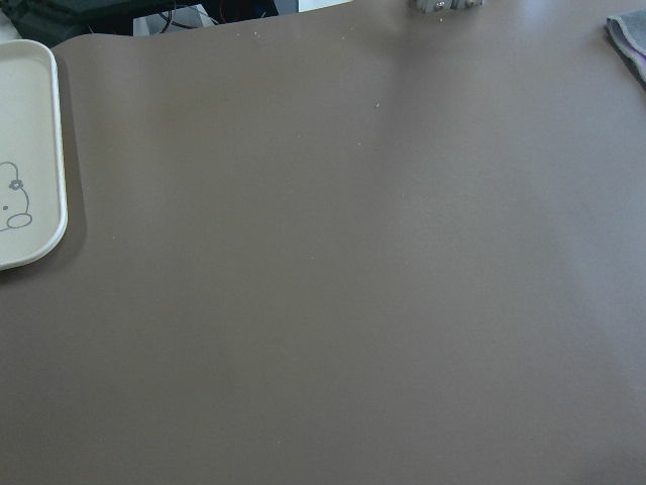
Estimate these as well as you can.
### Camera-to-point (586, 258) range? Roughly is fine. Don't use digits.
fourteen inches

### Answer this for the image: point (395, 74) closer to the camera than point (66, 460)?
no

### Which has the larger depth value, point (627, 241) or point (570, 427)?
point (627, 241)

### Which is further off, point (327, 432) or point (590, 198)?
point (590, 198)

